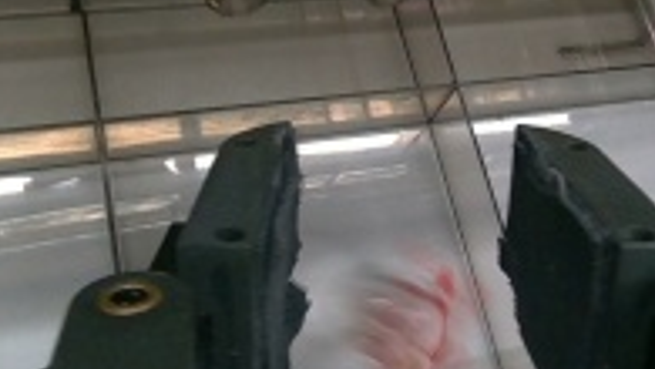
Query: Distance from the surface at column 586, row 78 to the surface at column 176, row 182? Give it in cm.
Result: 10.5
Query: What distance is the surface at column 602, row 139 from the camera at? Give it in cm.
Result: 17.7
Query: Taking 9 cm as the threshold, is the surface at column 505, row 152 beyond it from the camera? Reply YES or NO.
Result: YES
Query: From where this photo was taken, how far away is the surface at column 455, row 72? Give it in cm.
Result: 17.4
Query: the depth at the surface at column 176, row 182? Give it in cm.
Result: 15.0
